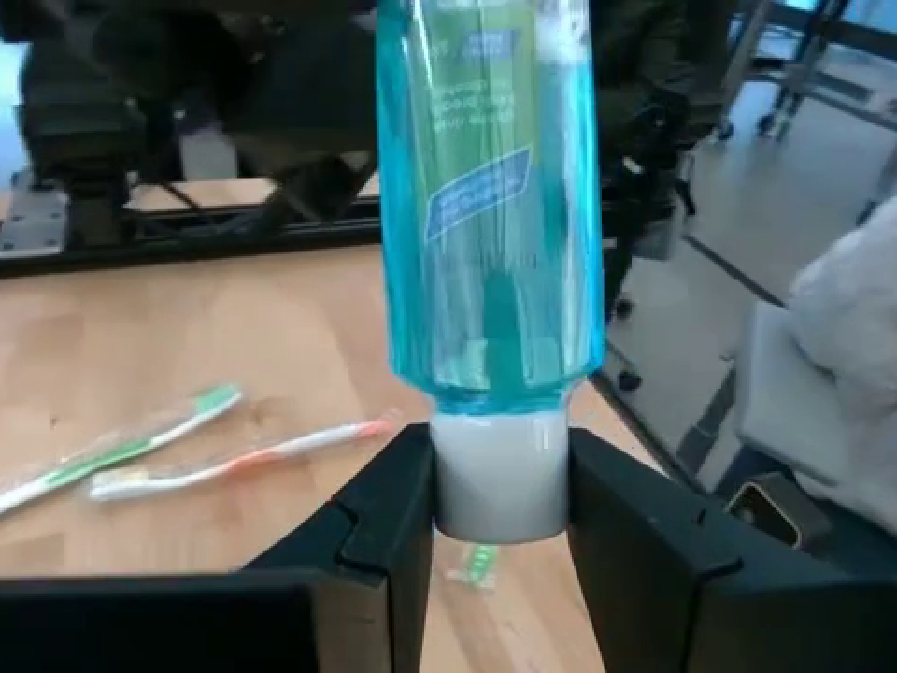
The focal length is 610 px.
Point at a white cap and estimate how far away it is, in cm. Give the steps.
Position in the image: (501, 451)
Edge pixels: (498, 415), (502, 542)
Size in the image = √((502 − 498)² + (542 − 415)²) = 127 px
Physical size ≈ 2.0 cm
Distance from the camera = focal length × physical size / size in the image = 610 × 2.0 / 127 = 9.6 cm
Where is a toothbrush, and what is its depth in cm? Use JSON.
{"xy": [210, 402], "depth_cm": 41.4}
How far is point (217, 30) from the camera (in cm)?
16.8
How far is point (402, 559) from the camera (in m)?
0.067
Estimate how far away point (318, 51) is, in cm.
15.7
